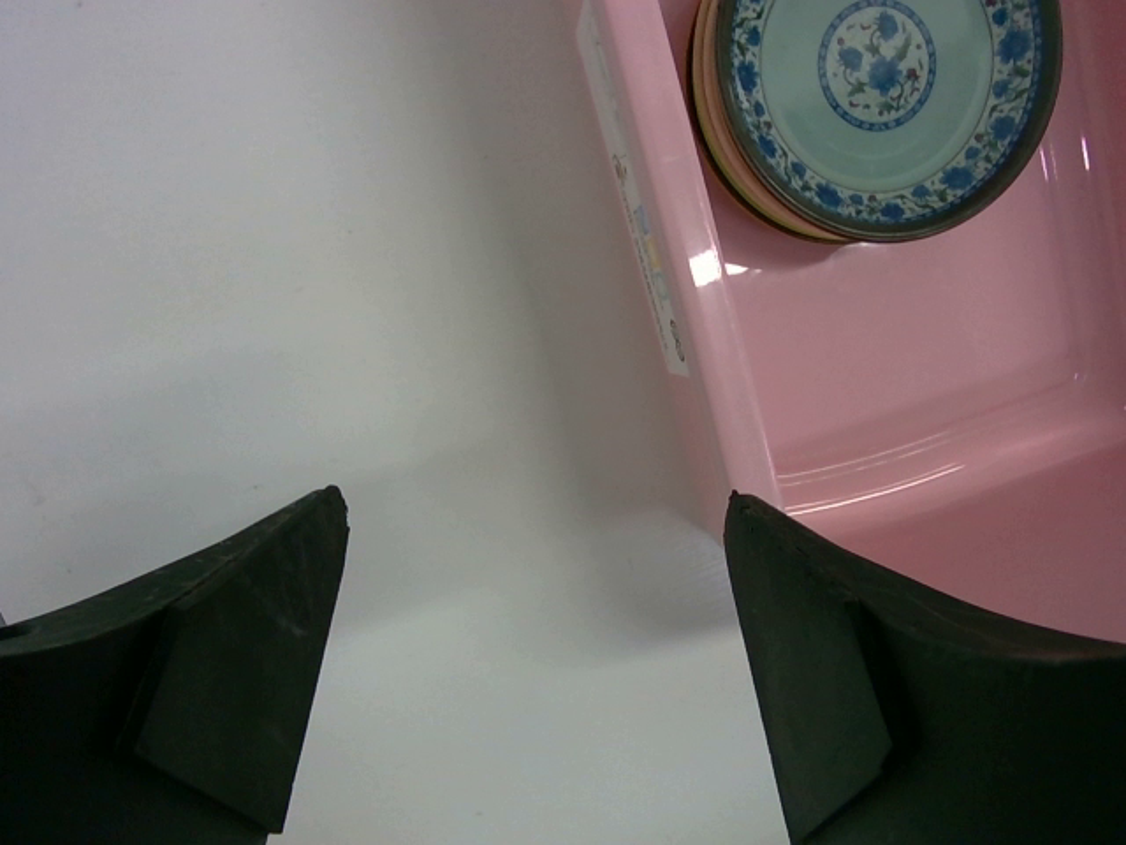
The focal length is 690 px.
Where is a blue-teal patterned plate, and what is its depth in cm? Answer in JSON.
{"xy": [889, 115], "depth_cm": 28.8}
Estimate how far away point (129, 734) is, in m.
0.072
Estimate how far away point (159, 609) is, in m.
0.081
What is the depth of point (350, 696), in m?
0.344
